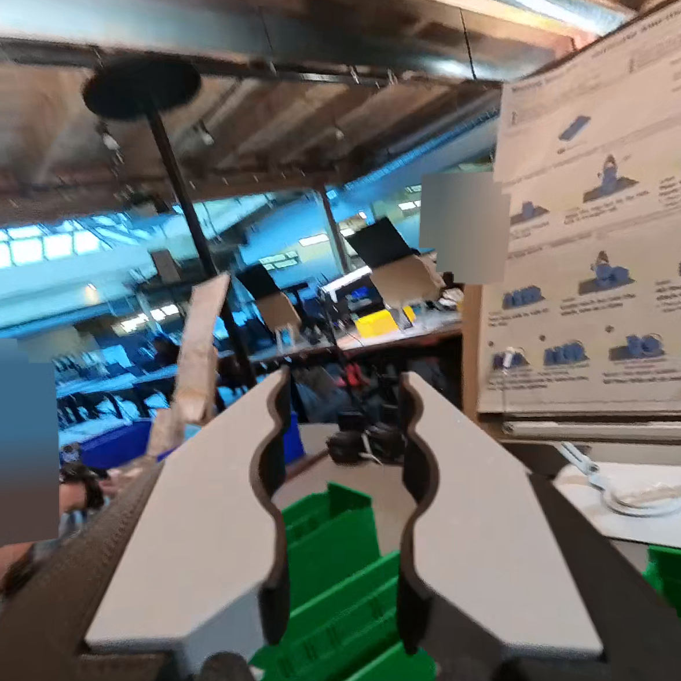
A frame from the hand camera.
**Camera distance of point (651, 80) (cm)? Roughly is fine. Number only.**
53

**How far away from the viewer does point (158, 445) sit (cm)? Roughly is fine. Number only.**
152

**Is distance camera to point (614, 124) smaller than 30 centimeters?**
No

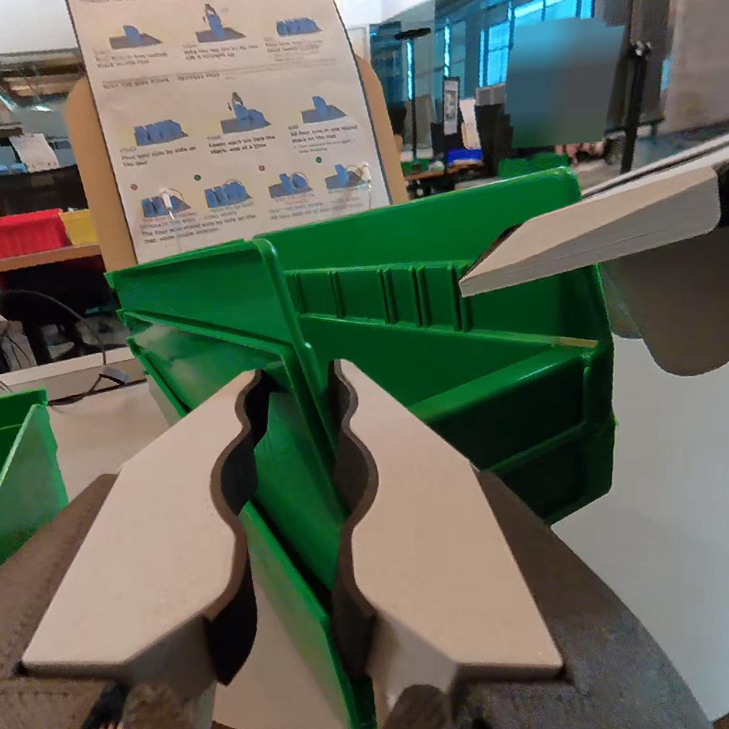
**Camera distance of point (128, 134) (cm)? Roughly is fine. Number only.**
52

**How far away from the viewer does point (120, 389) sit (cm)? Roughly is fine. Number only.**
63

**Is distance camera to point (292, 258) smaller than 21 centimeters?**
No

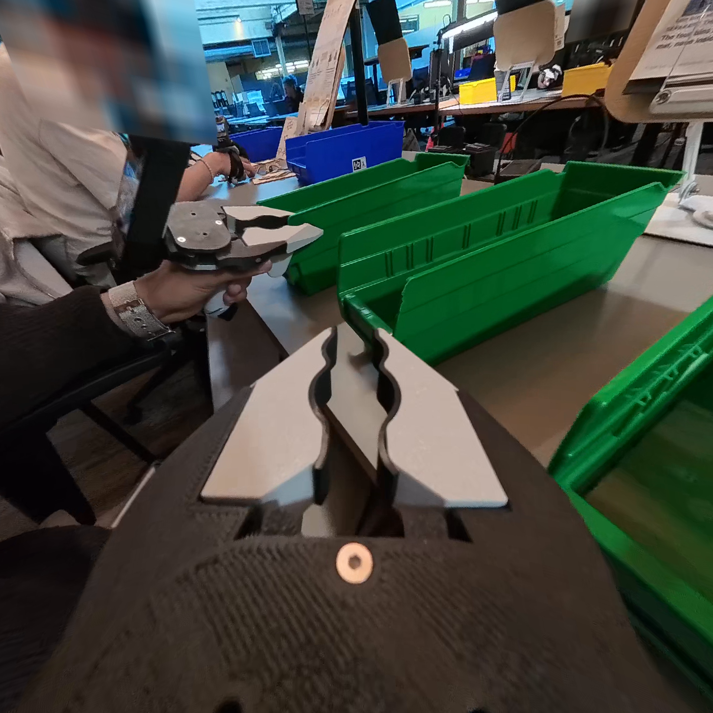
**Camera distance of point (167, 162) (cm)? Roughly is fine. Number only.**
20

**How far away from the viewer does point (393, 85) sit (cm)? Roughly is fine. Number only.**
241

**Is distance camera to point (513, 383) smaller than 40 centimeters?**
Yes

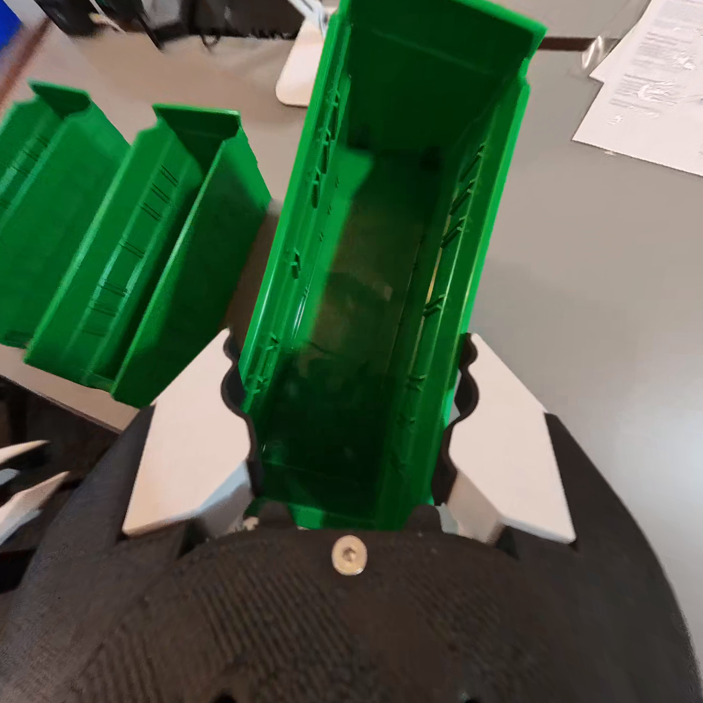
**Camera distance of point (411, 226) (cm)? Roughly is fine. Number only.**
23

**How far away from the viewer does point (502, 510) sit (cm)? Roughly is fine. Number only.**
6

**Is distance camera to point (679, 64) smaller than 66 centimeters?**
Yes

